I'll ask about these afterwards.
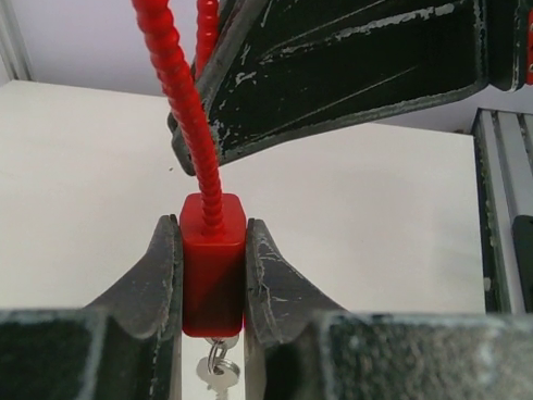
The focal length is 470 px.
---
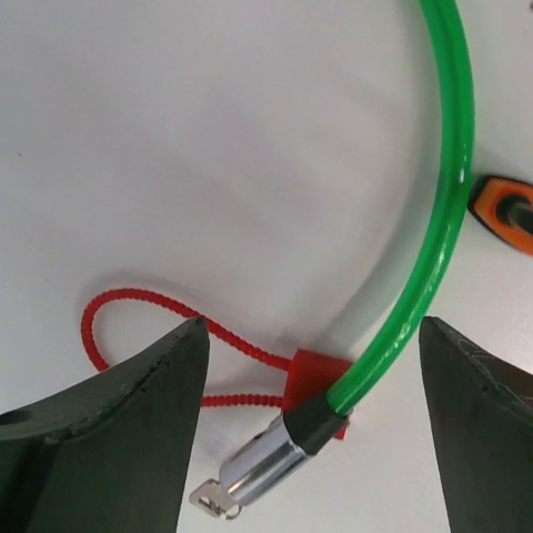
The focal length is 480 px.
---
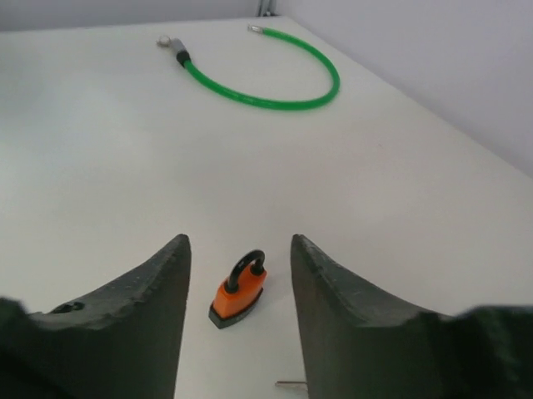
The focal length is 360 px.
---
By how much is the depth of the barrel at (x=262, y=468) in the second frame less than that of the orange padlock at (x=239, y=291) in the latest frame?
2.4 inches
